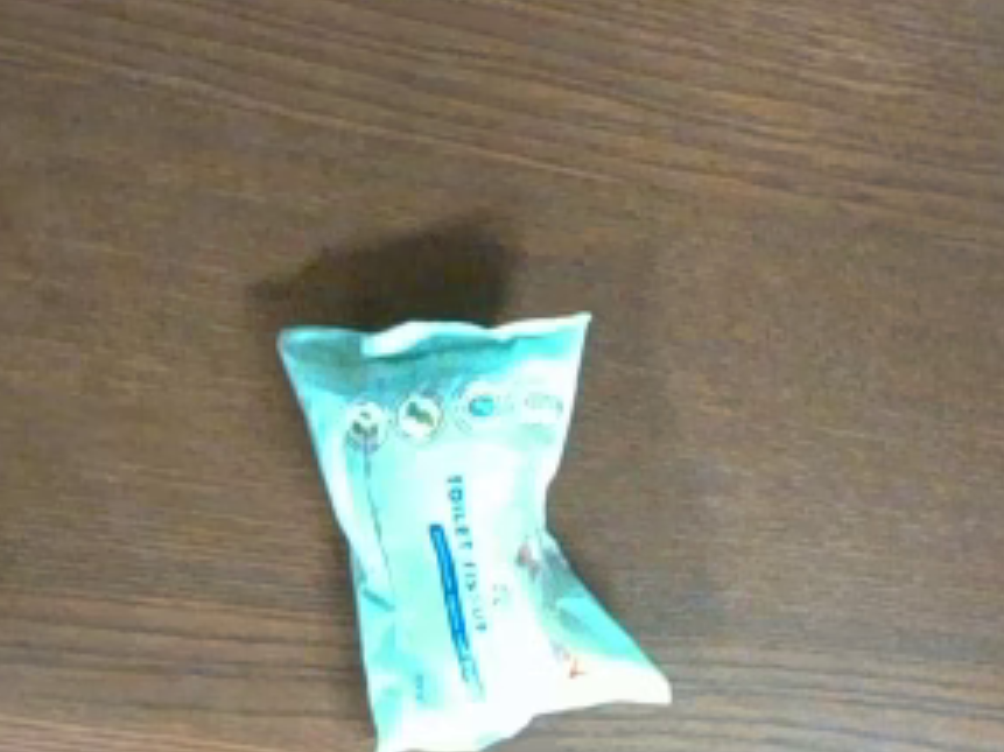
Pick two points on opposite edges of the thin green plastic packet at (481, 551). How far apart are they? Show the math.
Actual span ~ 11.0 cm
Edge pixels: (432, 324), (519, 727)
Span in pixels = sqrt((519 - 432)**2 + (727 - 324)**2) = 412 px
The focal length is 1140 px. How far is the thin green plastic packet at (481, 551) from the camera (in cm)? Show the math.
Distance = focal length * actual span / span in pixels = 1140 * 11.0 / 412 = 30.4 cm
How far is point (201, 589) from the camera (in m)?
0.319
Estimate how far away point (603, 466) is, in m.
0.331
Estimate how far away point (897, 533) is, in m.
0.342
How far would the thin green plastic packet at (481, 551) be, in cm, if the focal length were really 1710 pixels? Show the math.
Distance = focal length * actual span / span in pixels = 1710 * 11.0 / 412 = 45.7 cm
